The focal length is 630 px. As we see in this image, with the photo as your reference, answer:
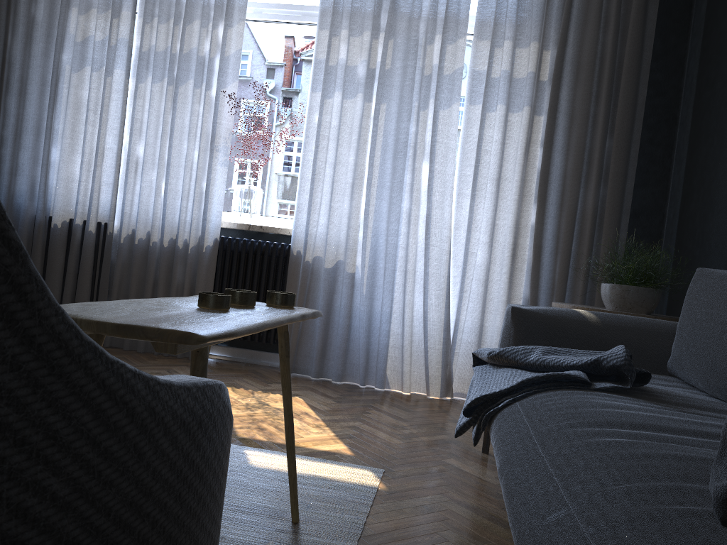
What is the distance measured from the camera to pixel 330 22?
354 centimetres

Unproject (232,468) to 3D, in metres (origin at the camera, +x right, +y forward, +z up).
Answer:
(-0.40, 1.92, -0.57)

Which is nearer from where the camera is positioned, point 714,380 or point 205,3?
point 714,380

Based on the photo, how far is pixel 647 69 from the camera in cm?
335

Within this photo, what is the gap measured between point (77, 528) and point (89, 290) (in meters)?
3.80

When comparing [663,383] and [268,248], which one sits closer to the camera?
[663,383]

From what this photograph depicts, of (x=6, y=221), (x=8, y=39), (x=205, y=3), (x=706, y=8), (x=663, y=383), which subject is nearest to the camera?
(x=6, y=221)

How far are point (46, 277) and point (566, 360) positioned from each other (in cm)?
326

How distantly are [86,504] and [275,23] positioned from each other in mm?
4134

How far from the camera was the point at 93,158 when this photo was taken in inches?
151

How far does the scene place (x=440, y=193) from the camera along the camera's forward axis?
3.44 meters

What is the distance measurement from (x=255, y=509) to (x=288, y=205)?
104 inches

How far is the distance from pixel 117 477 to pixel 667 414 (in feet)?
4.42

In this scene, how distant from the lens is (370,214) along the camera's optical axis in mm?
3499

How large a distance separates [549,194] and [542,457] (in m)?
2.46

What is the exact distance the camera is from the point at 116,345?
149 inches

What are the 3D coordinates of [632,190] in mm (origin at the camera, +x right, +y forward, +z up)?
(1442, 3370, 493)

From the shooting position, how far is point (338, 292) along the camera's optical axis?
358cm

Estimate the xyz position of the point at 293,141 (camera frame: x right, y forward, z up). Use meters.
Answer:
(-0.45, 4.01, 0.90)

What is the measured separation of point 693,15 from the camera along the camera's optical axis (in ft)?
11.3

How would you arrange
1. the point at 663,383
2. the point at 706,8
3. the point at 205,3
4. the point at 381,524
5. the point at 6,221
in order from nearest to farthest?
the point at 6,221
the point at 381,524
the point at 663,383
the point at 706,8
the point at 205,3

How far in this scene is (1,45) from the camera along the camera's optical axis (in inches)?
153

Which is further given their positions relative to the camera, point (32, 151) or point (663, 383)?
point (32, 151)
